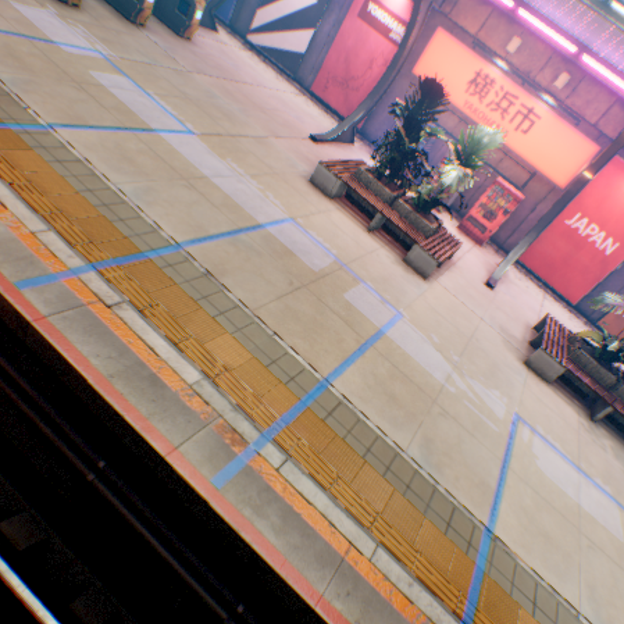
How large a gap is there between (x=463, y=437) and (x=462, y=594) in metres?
2.57

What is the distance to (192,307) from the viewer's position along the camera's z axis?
20.1 ft

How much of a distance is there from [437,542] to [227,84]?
13.8 m

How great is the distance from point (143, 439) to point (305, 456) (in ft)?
5.86

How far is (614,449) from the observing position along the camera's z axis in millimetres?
9375

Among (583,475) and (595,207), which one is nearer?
(583,475)

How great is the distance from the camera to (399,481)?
561 cm

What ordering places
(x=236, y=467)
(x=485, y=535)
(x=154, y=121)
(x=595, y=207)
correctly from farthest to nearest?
(x=595, y=207)
(x=154, y=121)
(x=485, y=535)
(x=236, y=467)

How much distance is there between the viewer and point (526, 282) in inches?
608

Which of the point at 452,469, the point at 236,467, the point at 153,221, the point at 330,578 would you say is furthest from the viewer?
the point at 153,221

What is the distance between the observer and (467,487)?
6.12m

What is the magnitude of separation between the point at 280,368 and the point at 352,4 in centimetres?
1581

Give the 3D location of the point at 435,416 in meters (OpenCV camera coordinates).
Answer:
(2.01, 1.70, 6.99)

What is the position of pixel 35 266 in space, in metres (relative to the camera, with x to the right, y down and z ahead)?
(-3.16, -0.50, 5.38)

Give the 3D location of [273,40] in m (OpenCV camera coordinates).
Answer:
(-1.47, -10.66, 18.34)

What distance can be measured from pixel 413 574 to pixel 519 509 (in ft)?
8.37

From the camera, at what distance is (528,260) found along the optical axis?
1580cm

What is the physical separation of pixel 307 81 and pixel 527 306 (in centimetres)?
1224

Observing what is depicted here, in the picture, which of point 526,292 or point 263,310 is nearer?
point 263,310

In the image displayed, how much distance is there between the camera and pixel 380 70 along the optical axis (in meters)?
16.6

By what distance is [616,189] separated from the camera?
13902 millimetres

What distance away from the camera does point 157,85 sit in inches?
440

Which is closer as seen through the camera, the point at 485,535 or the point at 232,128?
the point at 485,535
